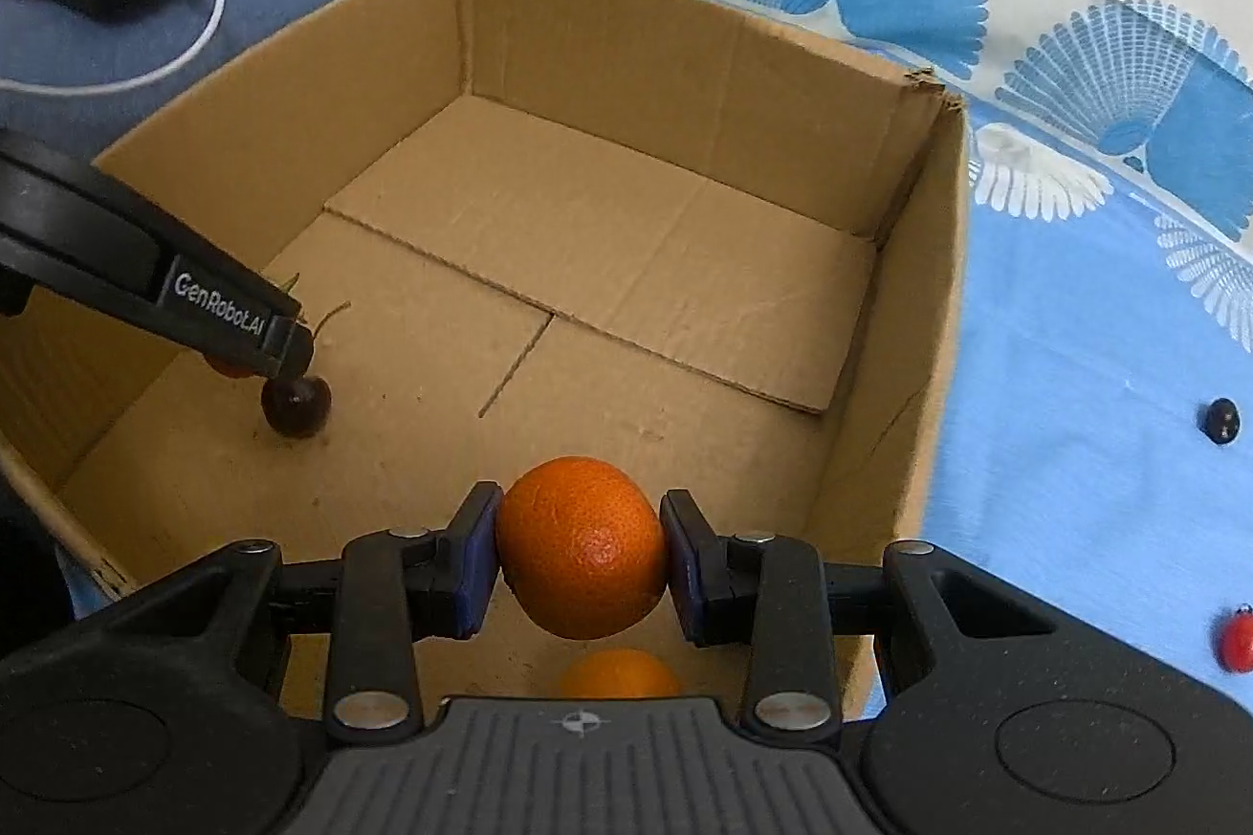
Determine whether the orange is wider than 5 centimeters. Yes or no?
no

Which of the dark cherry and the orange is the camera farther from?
dark cherry

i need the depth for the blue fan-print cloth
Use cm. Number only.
30.8

